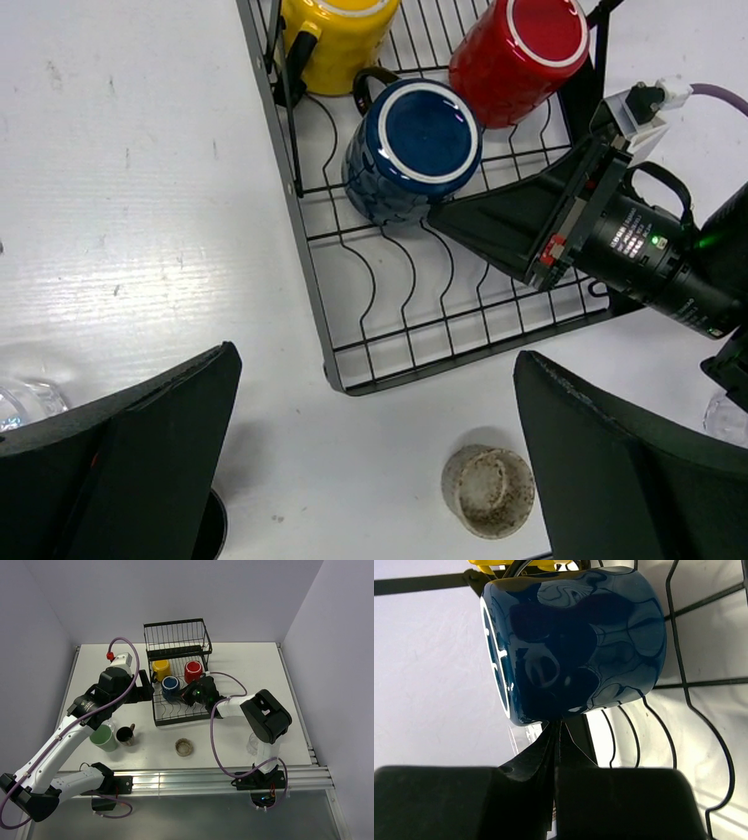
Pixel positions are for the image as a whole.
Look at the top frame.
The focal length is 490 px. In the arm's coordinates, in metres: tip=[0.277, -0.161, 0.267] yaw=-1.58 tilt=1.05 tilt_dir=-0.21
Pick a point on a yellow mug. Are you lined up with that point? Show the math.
Yellow mug: at (335, 25)
Going straight down, the gripper lands at: (286, 361)
Error right in the picture ≈ 0.009 m
Error up in the picture ≈ 0.216 m
Picture right, in the arm's axes = (cos(yaw), sin(yaw)) = (cos(-1.58), sin(-1.58)) = (-0.009, -1.000)
Picture up, in the arm's axes = (-sin(yaw), cos(yaw)) = (1.000, -0.009)
Move = error right × picture right + error up × picture up = 0.009 × (-0.009, -1.000) + 0.216 × (1.000, -0.009) = (0.216, -0.011) m
New position = tip + move = (0.277, -0.161) + (0.216, -0.011) = (0.493, -0.172) m
Distance to move = √(0.216² + (-0.011)²) = 0.216 m
Lined up (within 0.02 m)? 0.216 ≥ 0.02, so no
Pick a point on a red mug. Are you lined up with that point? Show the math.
Red mug: at (521, 43)
Going straight down, the gripper lands at: (286, 361)
Error right in the picture ≈ 0.146 m
Error up in the picture ≈ 0.231 m
Picture right, in the arm's axes = (cos(yaw), sin(yaw)) = (cos(-1.58), sin(-1.58)) = (-0.009, -1.000)
Picture up, in the arm's axes = (-sin(yaw), cos(yaw)) = (1.000, -0.009)
Move = error right × picture right + error up × picture up = 0.146 × (-0.009, -1.000) + 0.231 × (1.000, -0.009) = (0.230, -0.148) m
New position = tip + move = (0.277, -0.161) + (0.230, -0.148) = (0.507, -0.309) m
Distance to move = √(0.230² + (-0.148)²) = 0.274 m
Lined up (within 0.02 m)? 0.274 ≥ 0.02, so no
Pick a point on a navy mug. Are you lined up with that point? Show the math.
Navy mug: at (413, 143)
Going straight down, the gripper lands at: (286, 361)
Error right in the picture ≈ 0.066 m
Error up in the picture ≈ 0.146 m
Picture right, in the arm's axes = (cos(yaw), sin(yaw)) = (cos(-1.58), sin(-1.58)) = (-0.009, -1.000)
Picture up, in the arm's axes = (-sin(yaw), cos(yaw)) = (1.000, -0.009)
Move = error right × picture right + error up × picture up = 0.066 × (-0.009, -1.000) + 0.146 × (1.000, -0.009) = (0.145, -0.067) m
New position = tip + move = (0.277, -0.161) + (0.145, -0.067) = (0.422, -0.228) m
Distance to move = √(0.145² + (-0.067)²) = 0.160 m
Lined up (within 0.02 m)? 0.160 ≥ 0.02, so no
